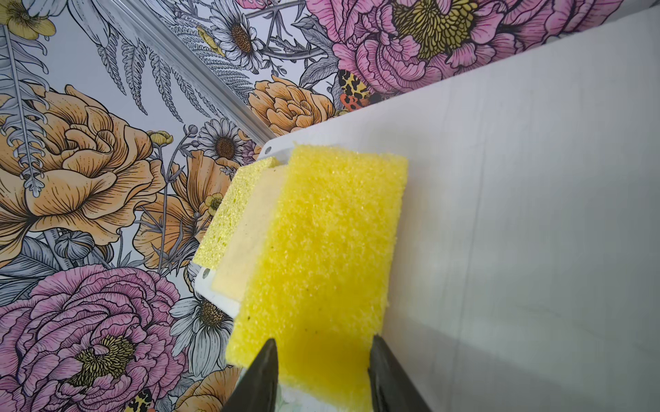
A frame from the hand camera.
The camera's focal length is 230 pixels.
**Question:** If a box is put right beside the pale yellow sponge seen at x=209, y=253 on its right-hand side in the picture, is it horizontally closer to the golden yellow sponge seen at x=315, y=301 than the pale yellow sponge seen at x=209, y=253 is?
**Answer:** yes

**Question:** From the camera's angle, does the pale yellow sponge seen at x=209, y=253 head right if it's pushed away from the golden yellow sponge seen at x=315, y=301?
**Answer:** no

